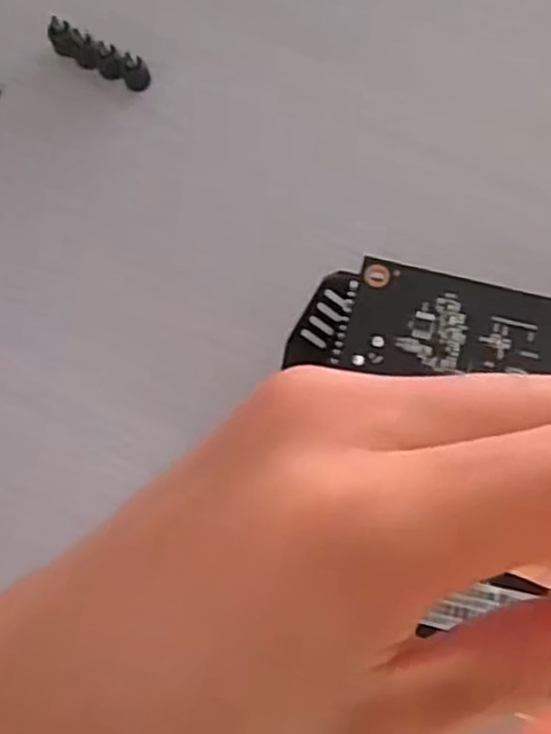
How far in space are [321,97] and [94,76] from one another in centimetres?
8.1

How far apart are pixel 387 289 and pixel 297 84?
11.3 centimetres

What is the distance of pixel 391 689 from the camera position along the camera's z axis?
12.2 centimetres

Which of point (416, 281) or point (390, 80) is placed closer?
point (416, 281)

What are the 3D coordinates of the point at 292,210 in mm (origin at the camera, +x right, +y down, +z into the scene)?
(7, -59, 299)

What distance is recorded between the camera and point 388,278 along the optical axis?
0.22 m

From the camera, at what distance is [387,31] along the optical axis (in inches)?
11.54

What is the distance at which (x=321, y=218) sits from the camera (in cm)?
29.8

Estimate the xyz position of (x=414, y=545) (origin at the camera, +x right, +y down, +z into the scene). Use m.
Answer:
(0.018, 0.024, 0.102)

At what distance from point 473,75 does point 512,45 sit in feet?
0.06

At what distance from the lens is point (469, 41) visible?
0.29m

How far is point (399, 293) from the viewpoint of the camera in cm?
21.7

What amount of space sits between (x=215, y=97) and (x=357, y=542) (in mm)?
224

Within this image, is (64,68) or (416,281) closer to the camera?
(416,281)

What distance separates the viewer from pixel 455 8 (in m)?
0.29

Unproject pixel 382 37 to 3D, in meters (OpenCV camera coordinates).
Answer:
(0.040, -0.123, 0.293)

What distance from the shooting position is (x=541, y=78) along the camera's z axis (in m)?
0.29

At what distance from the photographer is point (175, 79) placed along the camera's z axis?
284 millimetres

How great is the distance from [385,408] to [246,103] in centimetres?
19.7

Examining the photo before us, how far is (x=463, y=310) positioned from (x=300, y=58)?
131 millimetres
